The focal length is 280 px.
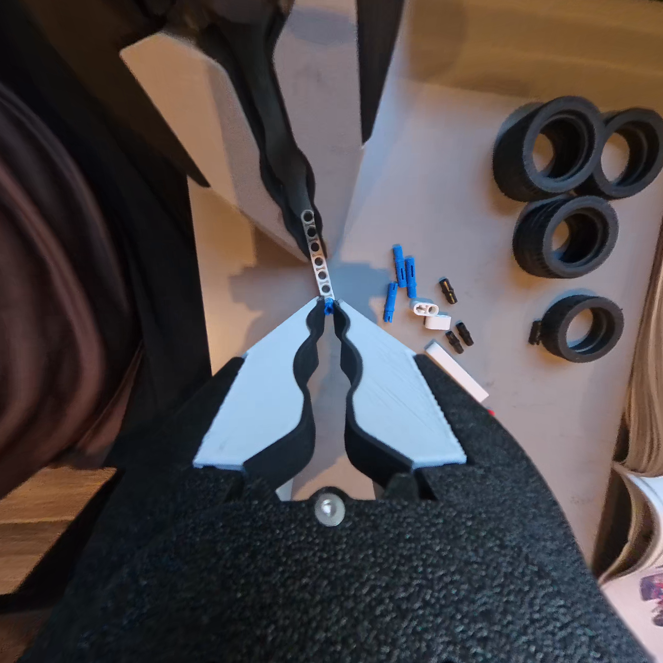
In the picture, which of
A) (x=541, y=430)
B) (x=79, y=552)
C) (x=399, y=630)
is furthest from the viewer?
(x=79, y=552)

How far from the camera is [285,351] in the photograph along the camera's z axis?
98 millimetres

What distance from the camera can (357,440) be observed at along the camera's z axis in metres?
0.07

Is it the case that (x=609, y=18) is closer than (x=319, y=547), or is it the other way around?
(x=319, y=547)

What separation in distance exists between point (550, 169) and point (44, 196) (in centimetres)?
31.5

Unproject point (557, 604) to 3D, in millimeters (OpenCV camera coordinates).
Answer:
(33, 40, 41)

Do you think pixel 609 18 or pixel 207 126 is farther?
pixel 609 18

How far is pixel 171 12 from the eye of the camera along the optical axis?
0.07 metres

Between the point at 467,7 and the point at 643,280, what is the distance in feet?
0.62

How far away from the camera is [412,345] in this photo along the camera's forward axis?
182 mm

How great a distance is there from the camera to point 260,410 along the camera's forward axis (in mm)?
76

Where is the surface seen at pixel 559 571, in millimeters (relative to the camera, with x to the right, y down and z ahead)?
(39, 41, 47)

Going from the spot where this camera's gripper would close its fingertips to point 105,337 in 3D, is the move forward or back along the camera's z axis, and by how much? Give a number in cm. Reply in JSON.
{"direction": "forward", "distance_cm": 6.7}

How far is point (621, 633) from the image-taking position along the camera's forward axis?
0.136 feet

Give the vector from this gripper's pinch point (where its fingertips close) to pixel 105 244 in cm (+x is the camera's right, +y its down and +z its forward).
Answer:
(-17.7, -5.4, 6.6)

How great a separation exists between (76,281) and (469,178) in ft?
0.86

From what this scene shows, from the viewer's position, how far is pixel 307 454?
0.08 meters

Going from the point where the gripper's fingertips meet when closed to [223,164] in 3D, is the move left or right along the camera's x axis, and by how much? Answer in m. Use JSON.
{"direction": "left", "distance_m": 0.039}

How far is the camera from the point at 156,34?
0.07 metres

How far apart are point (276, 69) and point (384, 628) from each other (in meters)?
0.13

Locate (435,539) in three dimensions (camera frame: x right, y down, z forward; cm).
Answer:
(1.8, 3.6, 4.8)

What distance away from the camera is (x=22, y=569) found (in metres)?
1.04

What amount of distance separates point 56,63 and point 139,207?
0.11 metres

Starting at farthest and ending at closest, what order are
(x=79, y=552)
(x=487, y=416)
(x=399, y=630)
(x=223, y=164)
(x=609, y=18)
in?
(x=79, y=552), (x=609, y=18), (x=223, y=164), (x=487, y=416), (x=399, y=630)

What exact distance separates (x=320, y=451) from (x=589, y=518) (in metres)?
0.23

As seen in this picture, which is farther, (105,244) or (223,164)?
(105,244)

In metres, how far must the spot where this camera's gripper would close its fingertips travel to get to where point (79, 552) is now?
0.39
